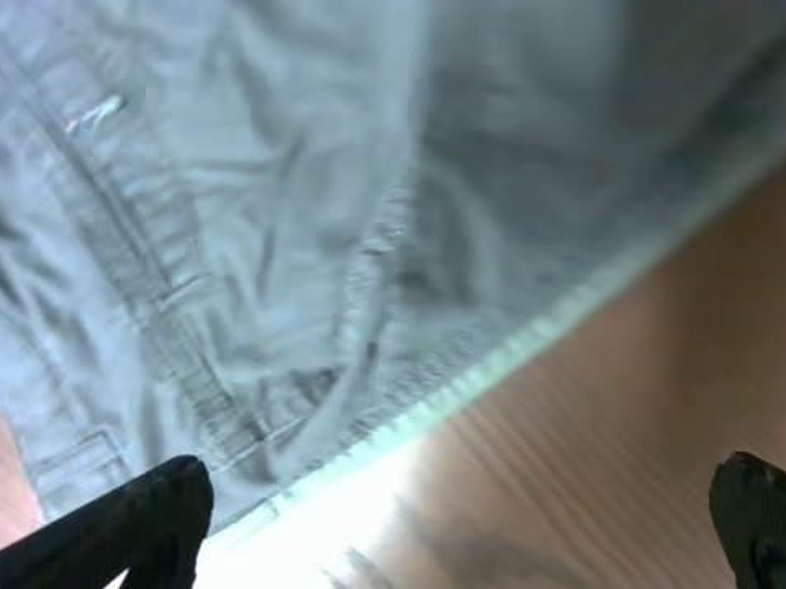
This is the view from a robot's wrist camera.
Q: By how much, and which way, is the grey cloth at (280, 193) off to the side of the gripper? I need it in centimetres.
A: Left: 6.8 centimetres.
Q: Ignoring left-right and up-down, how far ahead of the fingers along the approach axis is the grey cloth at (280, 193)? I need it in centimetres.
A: 12.1 centimetres.
